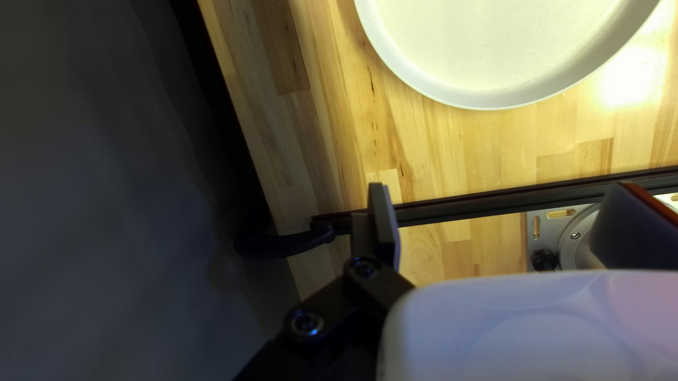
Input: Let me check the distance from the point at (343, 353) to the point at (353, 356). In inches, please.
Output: I'd say 0.1 inches.
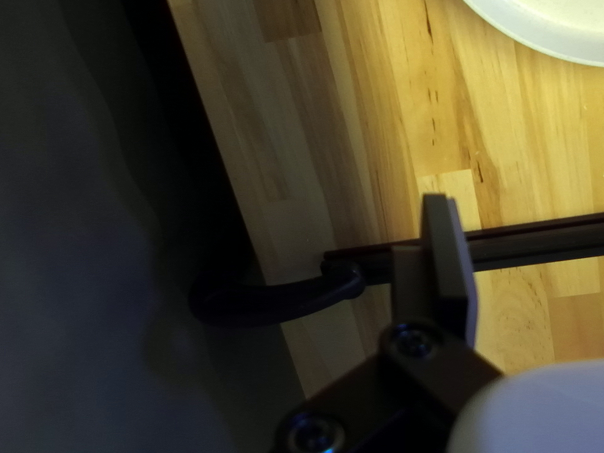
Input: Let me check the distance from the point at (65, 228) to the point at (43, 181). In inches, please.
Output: I'd say 1.3 inches.
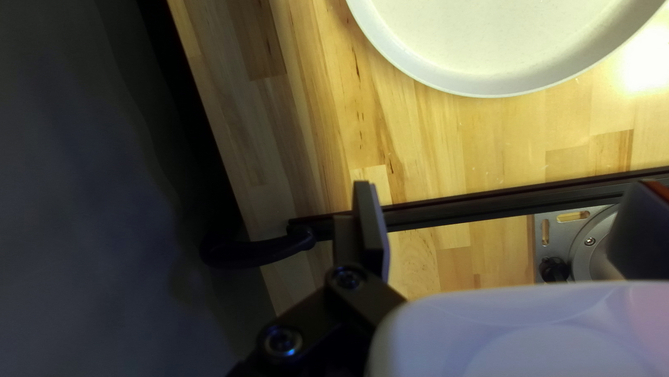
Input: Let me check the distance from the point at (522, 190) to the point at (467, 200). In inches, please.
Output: I'd say 2.0 inches.
